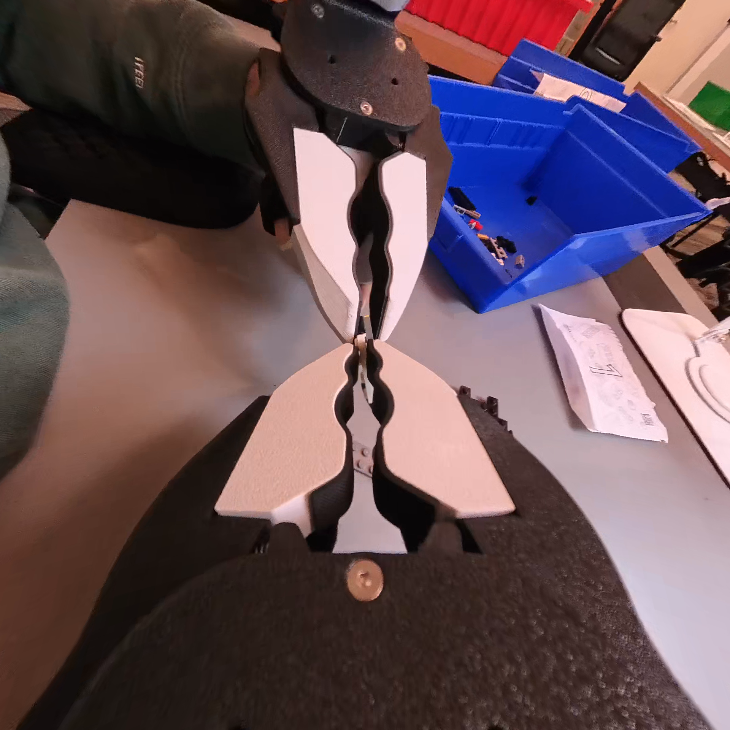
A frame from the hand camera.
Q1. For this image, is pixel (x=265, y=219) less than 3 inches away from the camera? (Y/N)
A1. N

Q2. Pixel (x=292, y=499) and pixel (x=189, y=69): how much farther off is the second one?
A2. 5 inches

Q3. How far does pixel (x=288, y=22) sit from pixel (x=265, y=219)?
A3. 3 inches

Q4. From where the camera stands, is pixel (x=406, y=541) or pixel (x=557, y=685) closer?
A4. pixel (x=557, y=685)

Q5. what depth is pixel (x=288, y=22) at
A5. 5 inches

